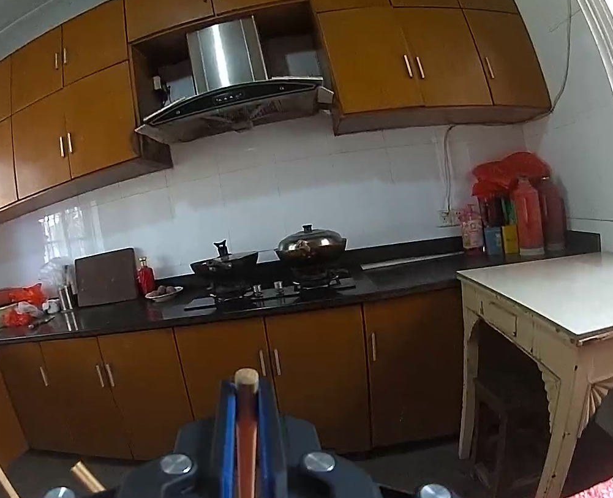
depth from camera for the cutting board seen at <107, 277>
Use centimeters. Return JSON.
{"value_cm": 188.9}
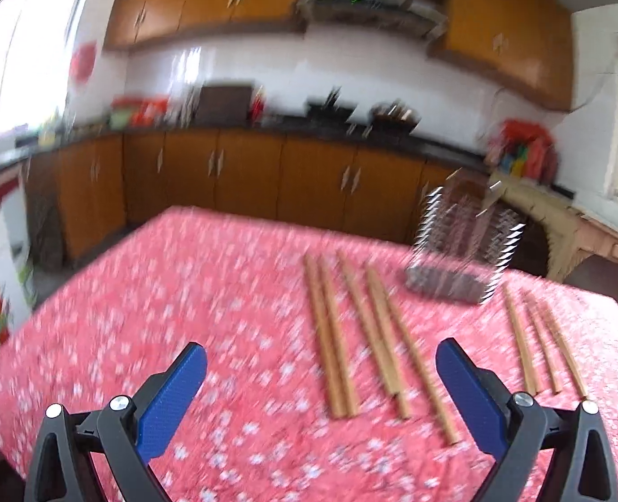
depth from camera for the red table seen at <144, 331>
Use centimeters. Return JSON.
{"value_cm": 23.2}
